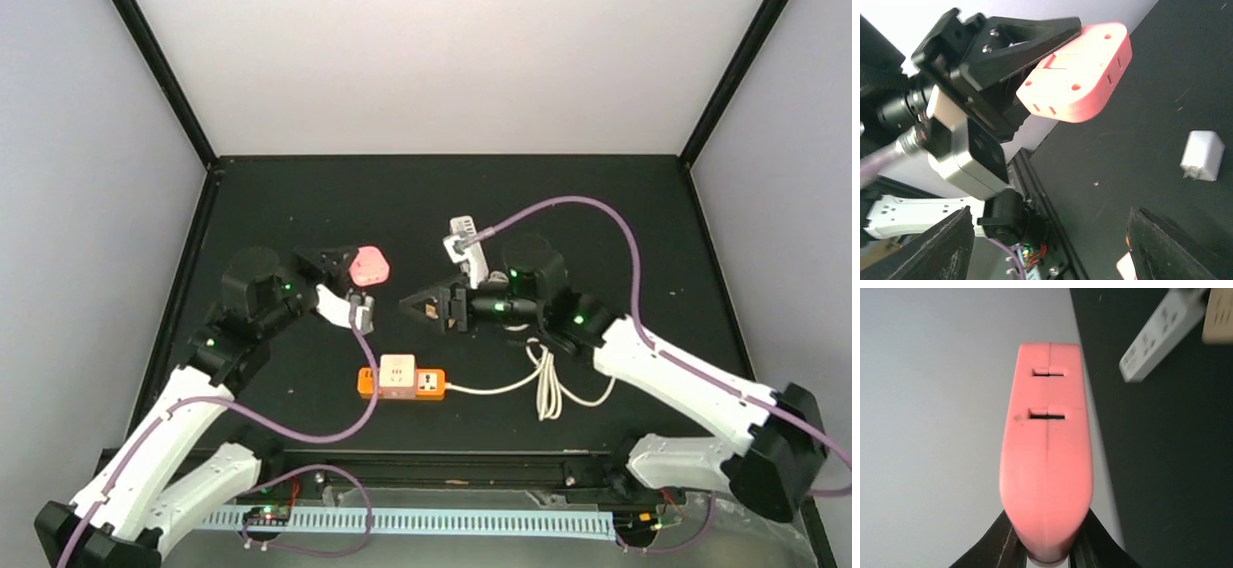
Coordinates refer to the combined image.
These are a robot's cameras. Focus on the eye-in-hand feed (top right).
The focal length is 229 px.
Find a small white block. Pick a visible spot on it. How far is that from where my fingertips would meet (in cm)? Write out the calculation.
Where the fingertips would meet: pixel (1050, 220), depth ≈ 9.6 cm
Small white block: pixel (1204, 154), depth ≈ 28.3 cm
Forward = object depth − fingertip depth = 28.3 − 9.6 = 18.7 cm
Right of the fingertips ≈ 19.8 cm
Down from the fingertips ≈ -1.6 cm
Straight-line distance = √(forward² + right² + down²) = √(18.7² + 19.8² + (-1.6)²) = 27.3 cm
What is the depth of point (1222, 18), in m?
0.42
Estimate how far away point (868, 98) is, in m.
0.21
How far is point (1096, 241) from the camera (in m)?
0.39
